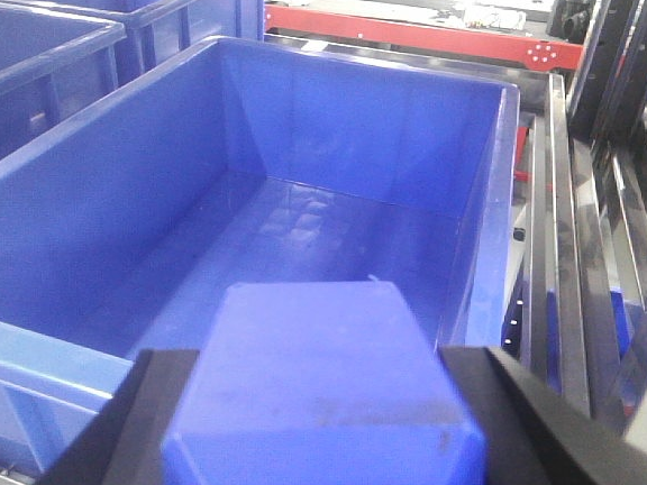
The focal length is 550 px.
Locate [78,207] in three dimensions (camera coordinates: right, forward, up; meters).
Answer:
(-0.200, 0.453, 0.029)

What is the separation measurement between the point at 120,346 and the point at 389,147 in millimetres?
355

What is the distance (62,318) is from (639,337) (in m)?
0.44

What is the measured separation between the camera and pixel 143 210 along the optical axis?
549 millimetres

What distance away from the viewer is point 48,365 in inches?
10.18

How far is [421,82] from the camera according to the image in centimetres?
58.6

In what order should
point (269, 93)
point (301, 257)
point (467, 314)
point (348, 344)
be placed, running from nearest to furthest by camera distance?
point (348, 344)
point (467, 314)
point (301, 257)
point (269, 93)

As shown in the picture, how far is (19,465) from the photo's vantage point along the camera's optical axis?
368 millimetres

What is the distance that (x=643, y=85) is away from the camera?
83.0 cm

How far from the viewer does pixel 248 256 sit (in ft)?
1.93

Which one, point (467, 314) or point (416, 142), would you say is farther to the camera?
point (416, 142)

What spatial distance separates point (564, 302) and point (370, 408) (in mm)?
505

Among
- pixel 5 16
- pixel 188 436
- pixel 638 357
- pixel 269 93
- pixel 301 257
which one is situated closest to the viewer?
pixel 188 436

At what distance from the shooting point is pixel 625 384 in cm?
37.9

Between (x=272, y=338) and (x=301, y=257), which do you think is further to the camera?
(x=301, y=257)

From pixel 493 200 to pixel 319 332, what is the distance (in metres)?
0.32

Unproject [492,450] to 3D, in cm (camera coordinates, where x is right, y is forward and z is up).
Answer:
(2.5, 8.3, -3.1)

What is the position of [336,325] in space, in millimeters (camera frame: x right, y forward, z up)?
(2, 98, -15)

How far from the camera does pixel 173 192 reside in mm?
597

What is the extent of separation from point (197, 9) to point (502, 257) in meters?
0.66

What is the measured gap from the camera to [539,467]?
0.08 metres

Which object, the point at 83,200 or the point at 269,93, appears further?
the point at 269,93

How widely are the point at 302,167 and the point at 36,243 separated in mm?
342
